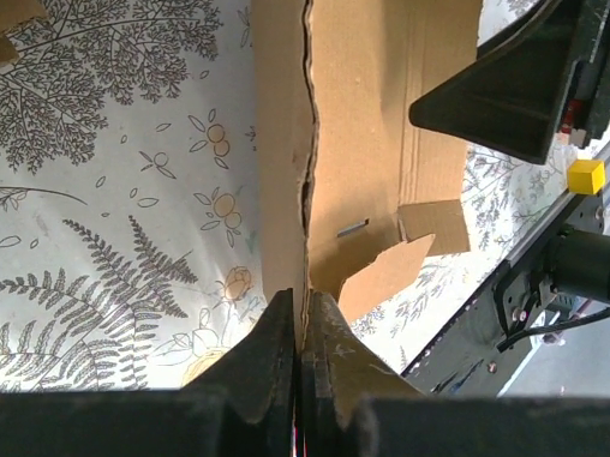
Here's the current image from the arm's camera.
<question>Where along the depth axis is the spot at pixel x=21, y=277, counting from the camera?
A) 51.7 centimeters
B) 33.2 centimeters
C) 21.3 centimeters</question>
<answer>C</answer>
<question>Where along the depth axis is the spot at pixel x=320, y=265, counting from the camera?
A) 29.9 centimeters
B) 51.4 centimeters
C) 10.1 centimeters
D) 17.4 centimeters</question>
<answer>A</answer>
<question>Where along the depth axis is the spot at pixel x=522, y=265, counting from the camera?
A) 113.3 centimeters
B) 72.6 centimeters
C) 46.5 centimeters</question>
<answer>C</answer>
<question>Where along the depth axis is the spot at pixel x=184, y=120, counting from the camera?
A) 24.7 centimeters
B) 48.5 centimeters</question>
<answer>A</answer>
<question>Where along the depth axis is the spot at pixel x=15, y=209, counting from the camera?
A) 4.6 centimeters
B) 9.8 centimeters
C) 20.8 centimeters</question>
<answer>C</answer>
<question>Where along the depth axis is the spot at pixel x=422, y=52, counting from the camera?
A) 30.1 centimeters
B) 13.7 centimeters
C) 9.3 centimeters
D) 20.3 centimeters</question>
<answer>A</answer>
